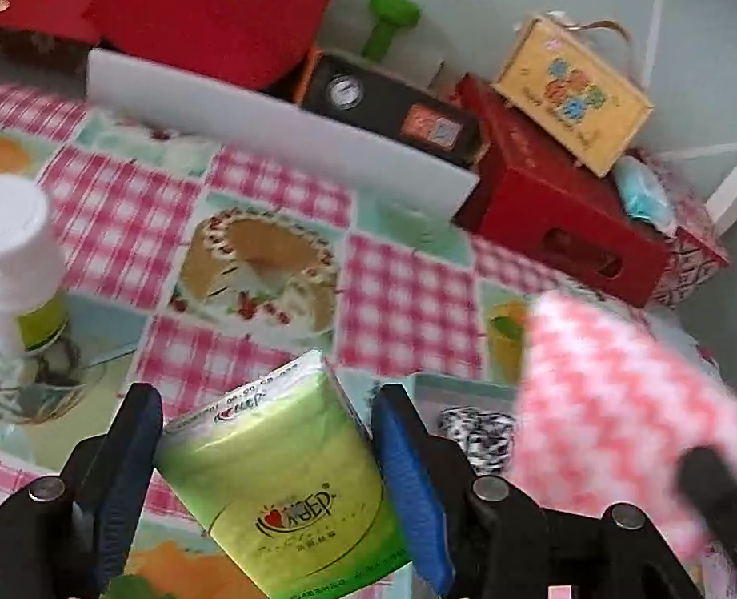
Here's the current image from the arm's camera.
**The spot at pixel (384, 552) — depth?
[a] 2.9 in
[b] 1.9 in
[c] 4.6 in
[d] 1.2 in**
[c]

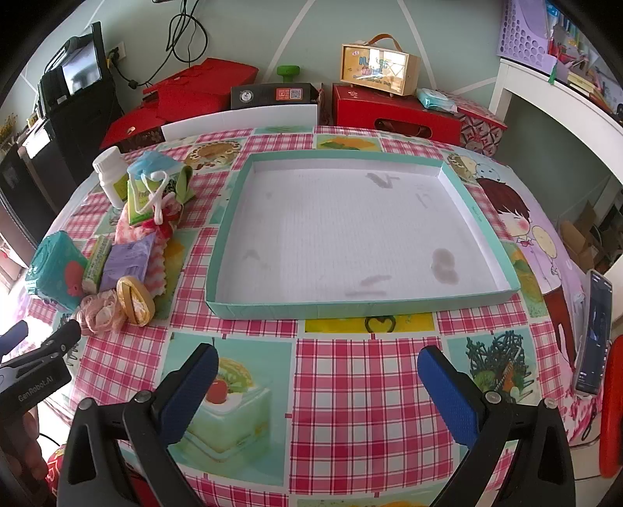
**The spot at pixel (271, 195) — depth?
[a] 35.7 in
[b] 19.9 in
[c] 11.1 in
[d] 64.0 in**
[c]

